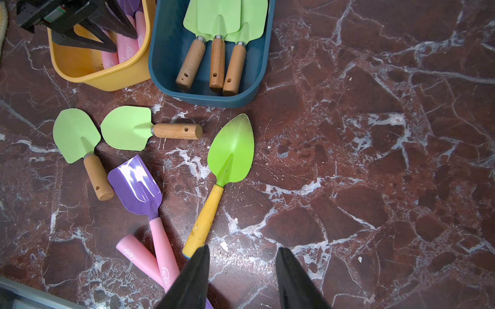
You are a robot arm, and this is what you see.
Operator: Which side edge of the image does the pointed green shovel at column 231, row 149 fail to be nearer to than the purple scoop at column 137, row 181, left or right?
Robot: Left.
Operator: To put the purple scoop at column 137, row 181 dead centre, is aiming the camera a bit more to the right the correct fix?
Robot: No.
